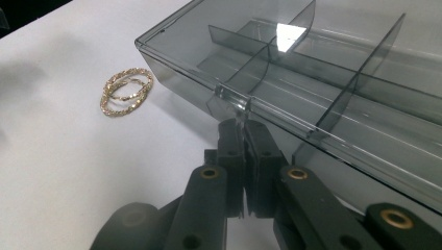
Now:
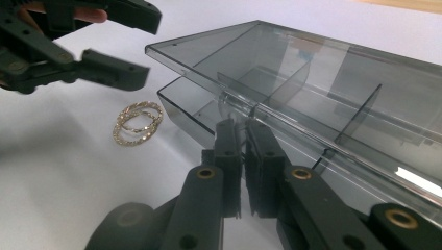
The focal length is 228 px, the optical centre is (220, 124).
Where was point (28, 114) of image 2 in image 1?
[12, 95]
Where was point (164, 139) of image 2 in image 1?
[155, 104]
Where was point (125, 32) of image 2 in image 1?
[109, 2]
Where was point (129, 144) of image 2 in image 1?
[118, 113]
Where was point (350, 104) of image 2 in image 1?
[367, 45]
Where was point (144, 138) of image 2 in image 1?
[133, 105]
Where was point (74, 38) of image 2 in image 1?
[57, 14]
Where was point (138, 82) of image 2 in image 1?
moved
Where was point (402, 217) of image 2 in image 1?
on the gripper
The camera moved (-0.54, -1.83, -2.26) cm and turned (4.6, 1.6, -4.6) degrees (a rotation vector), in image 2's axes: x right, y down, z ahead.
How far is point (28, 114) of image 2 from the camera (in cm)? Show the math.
Match in image 1: (12, 95)
Lens distortion: small
With the camera's turn undone = (12, 95) rotated by (-4.6, -1.6, 4.6) degrees = (5, 96)
Disparity in x = 5 - 28 = -23 px
Pixels from centre = 5 - 220 = -215 px
Depth = (focal length * move right - pixels from centre * move ahead) / disparity = (228 * (-0.54) - (-215) * (-2.26)) / (-23) = (-123.12 - 485.9) / (-23) = -609.02 / (-23) = 26.5 cm
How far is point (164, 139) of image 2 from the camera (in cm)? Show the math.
Match in image 1: (155, 104)
Lens distortion: small
With the camera's turn undone = (155, 104) rotated by (-4.6, -1.6, 4.6) degrees = (149, 117)
Disparity in y = 117 - 139 = -22 px
Pixels from centre = 117 - 124 = -7 px
Depth = (focal length * move down - pixels from centre * move ahead) / disparity = (228 * (-1.83) - (-7) * (-2.26)) / (-22) = (-417.24 - 15.82) / (-22) = -433.06 / (-22) = 19.7 cm
